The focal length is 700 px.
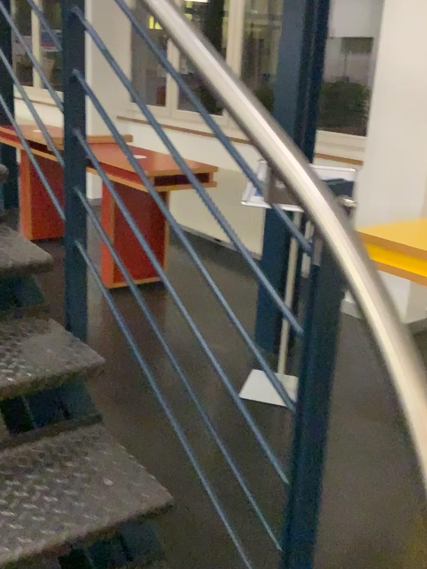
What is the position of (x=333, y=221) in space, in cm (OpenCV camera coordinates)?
(16, -8, 92)

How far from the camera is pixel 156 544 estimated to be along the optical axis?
59.2 inches

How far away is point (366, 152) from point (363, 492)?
235 centimetres

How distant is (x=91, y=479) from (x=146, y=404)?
5.77ft

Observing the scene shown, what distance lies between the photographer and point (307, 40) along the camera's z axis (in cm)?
333

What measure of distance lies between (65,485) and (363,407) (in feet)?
6.67

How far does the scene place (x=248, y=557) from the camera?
2.14m

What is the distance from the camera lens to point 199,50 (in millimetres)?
1056

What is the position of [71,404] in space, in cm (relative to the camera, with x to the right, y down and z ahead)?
(-34, 28, 164)

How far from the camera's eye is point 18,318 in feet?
5.69

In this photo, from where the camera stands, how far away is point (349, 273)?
0.91 metres

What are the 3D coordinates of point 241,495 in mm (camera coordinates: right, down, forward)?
(99, 743, 2459)

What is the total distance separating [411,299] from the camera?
4.34m

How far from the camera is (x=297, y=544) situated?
1.17 metres

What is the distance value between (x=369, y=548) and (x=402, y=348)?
5.56 ft

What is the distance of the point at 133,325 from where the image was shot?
4020mm
